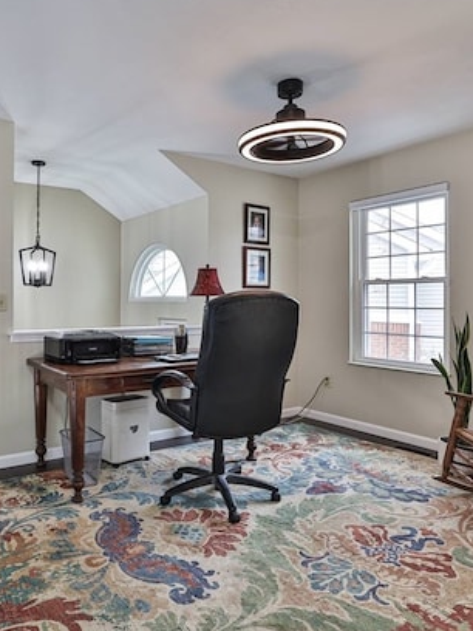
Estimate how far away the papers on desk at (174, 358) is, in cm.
334.6
